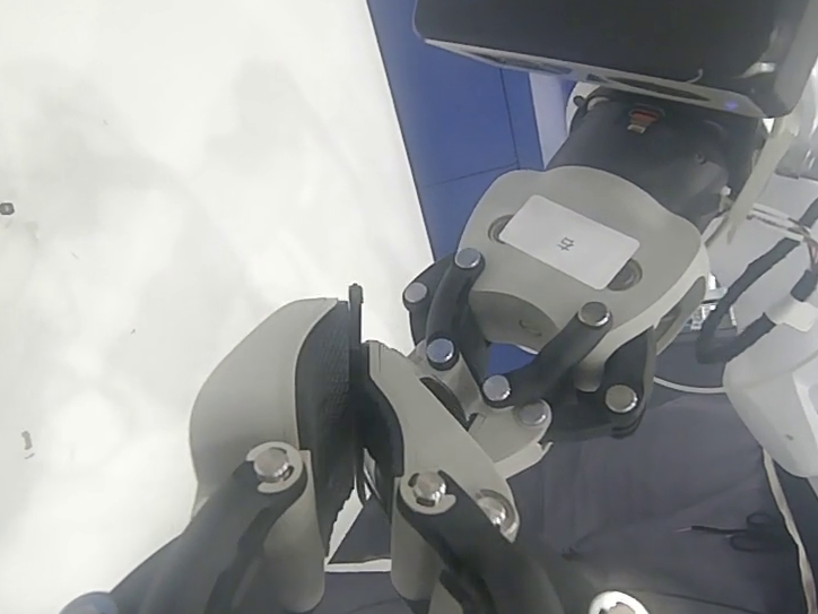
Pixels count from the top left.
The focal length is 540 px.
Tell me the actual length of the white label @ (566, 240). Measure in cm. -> 3.8 centimeters
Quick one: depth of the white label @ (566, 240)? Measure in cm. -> 16.9 centimeters
